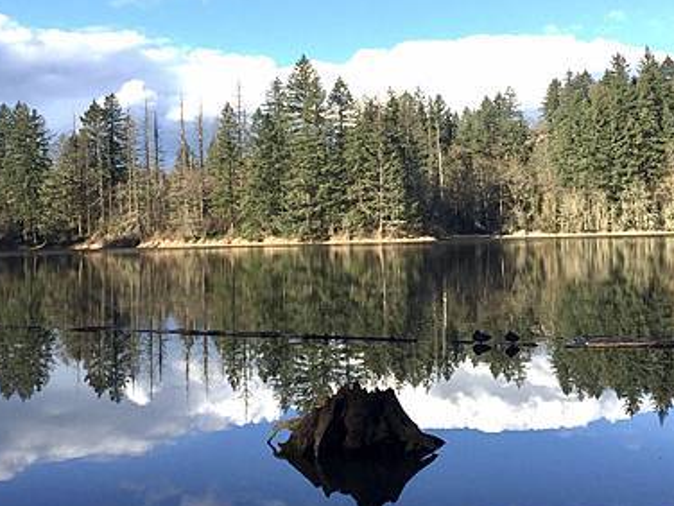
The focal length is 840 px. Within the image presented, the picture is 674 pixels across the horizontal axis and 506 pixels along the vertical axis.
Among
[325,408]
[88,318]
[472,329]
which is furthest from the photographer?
[88,318]

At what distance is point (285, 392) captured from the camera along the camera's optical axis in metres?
16.9

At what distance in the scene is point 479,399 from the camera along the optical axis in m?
16.0

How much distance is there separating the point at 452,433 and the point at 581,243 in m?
67.2

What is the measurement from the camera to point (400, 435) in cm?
1268

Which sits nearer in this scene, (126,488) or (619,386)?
(126,488)

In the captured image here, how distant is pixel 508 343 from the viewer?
21.5m

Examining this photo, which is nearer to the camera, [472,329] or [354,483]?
[354,483]

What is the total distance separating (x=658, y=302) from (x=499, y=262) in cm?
2319

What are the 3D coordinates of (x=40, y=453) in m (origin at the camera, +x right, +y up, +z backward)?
(-4.75, -3.20, -13.62)

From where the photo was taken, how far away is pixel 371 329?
24.9 metres

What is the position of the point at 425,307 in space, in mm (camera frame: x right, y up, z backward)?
(3115, -1916, -29602)

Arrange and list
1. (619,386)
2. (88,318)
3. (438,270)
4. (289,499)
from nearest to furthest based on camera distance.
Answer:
(289,499)
(619,386)
(88,318)
(438,270)

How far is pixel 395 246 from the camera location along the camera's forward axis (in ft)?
258

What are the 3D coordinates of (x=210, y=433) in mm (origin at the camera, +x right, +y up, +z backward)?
(-2163, -3081, -14540)

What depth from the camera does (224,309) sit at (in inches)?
1253

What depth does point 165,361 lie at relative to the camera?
839 inches

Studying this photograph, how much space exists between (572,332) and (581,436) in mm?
9846

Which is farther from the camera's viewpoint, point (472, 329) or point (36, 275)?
point (36, 275)

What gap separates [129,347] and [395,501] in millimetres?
14799

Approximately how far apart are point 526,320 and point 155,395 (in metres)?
12.7

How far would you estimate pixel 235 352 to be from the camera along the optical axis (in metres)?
21.9

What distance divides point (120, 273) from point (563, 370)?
40.7m
